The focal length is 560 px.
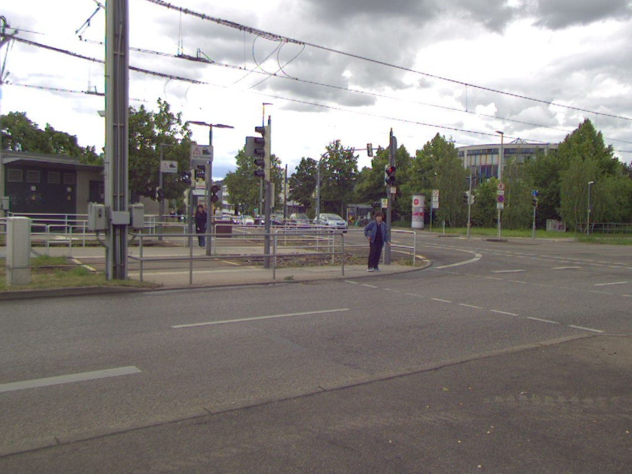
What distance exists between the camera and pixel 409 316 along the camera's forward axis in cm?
820

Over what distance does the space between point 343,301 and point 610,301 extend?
4.70 metres

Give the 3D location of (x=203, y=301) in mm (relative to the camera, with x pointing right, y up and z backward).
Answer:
(-1817, -993, -9073)

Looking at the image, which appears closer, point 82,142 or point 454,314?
point 454,314

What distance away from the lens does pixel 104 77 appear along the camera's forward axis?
1081cm

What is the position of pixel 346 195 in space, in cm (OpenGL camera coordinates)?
(412, 545, -7732)

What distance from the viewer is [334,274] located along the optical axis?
12943mm

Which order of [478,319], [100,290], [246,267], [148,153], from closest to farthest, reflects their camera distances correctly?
[478,319]
[100,290]
[246,267]
[148,153]

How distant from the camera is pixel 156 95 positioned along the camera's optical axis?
3255 centimetres

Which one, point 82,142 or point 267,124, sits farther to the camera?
point 82,142

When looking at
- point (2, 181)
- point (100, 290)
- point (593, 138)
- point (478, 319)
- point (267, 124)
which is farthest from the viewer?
point (593, 138)

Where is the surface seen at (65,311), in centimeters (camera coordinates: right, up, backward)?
(-351, -100, -782)

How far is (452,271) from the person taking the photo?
577 inches

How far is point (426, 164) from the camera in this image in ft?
246

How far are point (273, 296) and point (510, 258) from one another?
39.2ft

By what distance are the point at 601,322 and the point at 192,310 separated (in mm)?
5788

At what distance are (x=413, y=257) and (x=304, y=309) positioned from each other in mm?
10396

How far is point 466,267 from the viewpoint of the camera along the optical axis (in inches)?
621

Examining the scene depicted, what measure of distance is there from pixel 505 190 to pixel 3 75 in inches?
1895

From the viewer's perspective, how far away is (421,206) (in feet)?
238

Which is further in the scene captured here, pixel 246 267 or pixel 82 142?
pixel 82 142

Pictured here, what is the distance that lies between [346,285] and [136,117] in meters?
23.8

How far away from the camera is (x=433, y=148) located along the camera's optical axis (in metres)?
75.2
